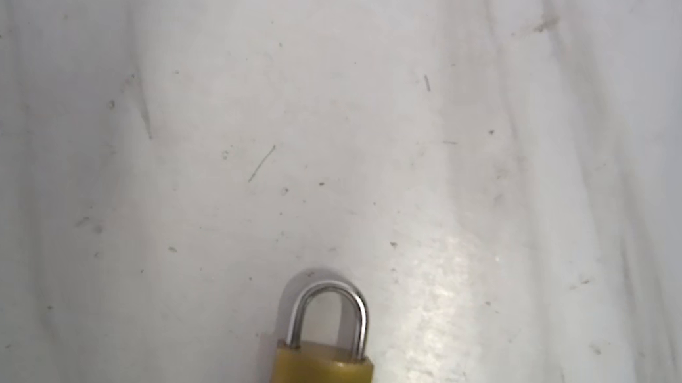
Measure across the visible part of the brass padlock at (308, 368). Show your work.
Actual size ≈ 2.4 cm
Edges: (274, 362), (371, 379)
Apparent size = √((371 − 274)² + (379 − 362)²) = 98 px
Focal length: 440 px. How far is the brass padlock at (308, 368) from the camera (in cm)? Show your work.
Distance from the camera = focal length × actual size ÷ apparent size = 440 × 2.4 ÷ 98 = 10.8 cm
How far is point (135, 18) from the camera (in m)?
0.12
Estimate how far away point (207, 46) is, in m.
0.12
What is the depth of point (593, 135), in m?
0.12
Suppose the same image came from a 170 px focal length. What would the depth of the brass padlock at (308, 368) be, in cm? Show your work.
Distance from the camera = focal length × actual size ÷ apparent size = 170 × 2.4 ÷ 98 = 4.2 cm
